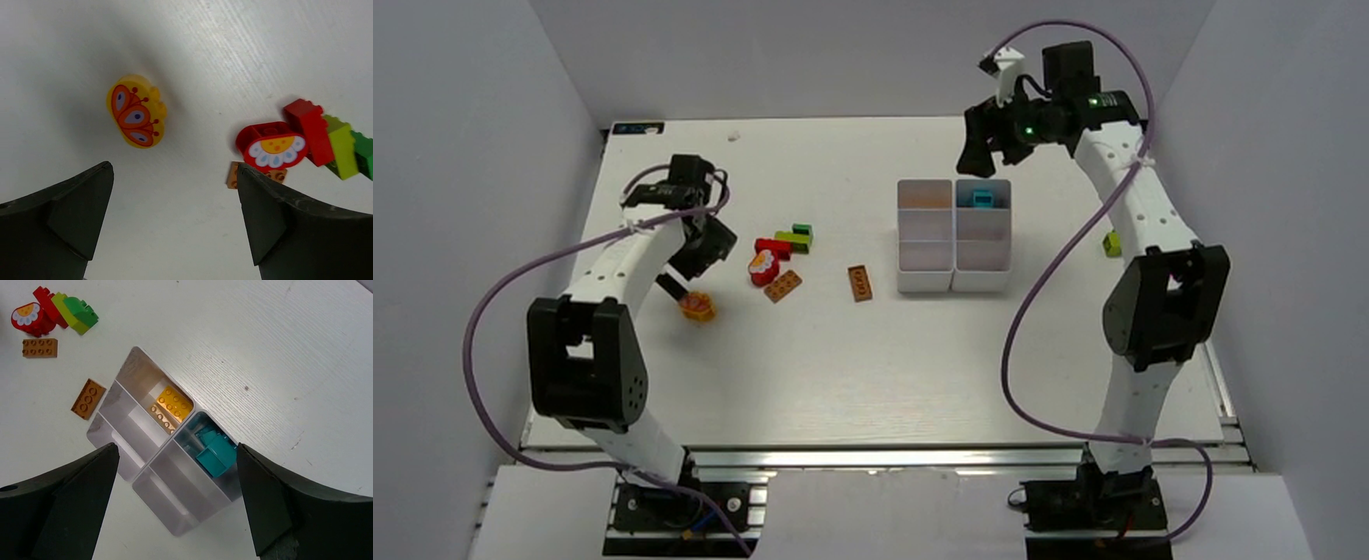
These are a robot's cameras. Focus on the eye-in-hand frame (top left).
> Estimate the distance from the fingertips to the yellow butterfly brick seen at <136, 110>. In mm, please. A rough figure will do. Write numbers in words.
Seventy-one millimetres.
